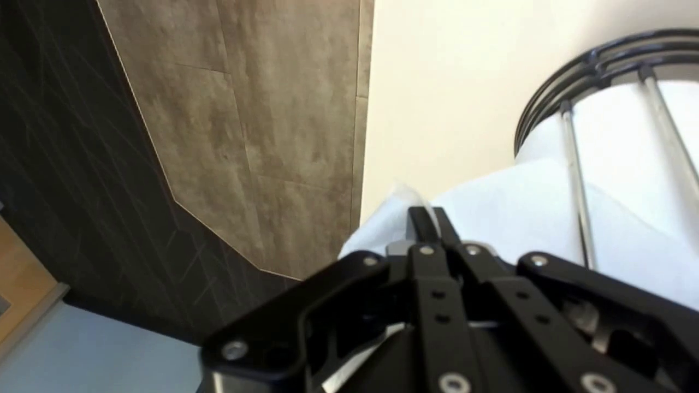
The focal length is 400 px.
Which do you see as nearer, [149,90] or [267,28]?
[267,28]

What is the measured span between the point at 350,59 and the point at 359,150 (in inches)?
14.51

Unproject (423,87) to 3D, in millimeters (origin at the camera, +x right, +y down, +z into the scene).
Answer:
(58, -91, 326)

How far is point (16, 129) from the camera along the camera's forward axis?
2.11 meters

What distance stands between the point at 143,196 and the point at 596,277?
95.42 inches

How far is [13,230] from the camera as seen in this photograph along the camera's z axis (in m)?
2.98

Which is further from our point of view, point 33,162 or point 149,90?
point 33,162

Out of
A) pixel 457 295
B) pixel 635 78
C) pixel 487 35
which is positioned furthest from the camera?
pixel 487 35

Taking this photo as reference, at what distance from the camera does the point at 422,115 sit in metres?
0.34

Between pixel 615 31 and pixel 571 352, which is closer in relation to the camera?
pixel 571 352

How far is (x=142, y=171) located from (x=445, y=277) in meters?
2.24

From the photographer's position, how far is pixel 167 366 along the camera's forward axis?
328.1 centimetres

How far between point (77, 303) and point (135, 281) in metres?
1.01

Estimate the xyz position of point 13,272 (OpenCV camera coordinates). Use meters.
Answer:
(-2.580, 0.566, 3.053)

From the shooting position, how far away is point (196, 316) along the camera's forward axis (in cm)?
312.4

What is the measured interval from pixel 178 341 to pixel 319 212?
2354mm

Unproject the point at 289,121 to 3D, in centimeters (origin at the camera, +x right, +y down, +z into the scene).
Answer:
(-24.5, -29.8, 156.1)

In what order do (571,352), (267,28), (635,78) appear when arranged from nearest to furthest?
(571,352)
(635,78)
(267,28)

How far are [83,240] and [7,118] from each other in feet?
3.29

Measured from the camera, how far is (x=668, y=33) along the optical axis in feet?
0.81

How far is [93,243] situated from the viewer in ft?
9.12

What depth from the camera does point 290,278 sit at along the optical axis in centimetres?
235.1

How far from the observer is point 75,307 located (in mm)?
3545
